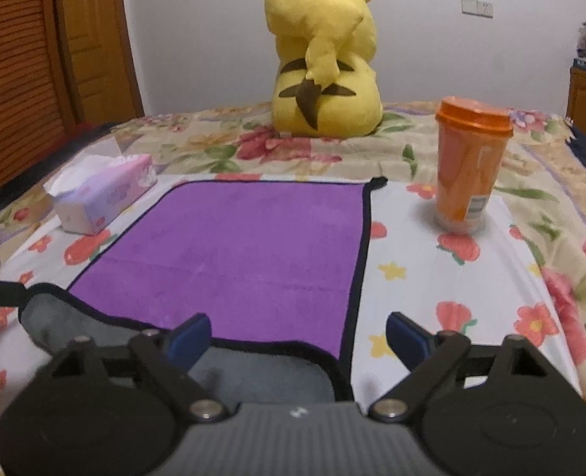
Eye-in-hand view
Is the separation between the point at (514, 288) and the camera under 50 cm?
yep
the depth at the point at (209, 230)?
34.4 cm
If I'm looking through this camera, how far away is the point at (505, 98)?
124.2 cm
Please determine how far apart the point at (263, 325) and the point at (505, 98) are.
172.2 cm
